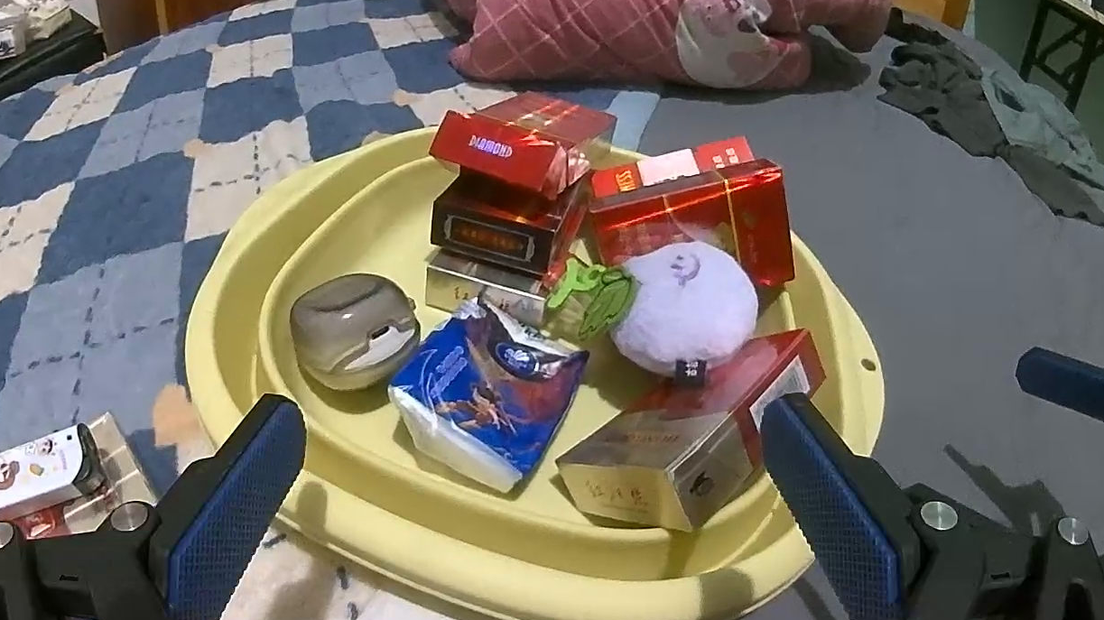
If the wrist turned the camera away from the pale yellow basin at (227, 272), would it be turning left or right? right
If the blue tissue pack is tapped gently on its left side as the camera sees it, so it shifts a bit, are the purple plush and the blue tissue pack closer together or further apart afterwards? closer together
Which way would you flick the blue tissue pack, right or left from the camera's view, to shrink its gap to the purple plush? right
